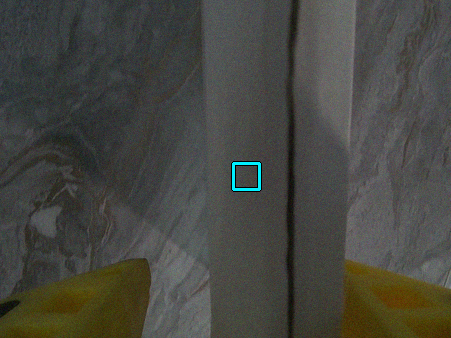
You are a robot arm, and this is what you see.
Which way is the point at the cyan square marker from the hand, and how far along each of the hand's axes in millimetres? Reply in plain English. To get to the point at the cyan square marker: 3mm to the right, 46mm up and 18mm back.
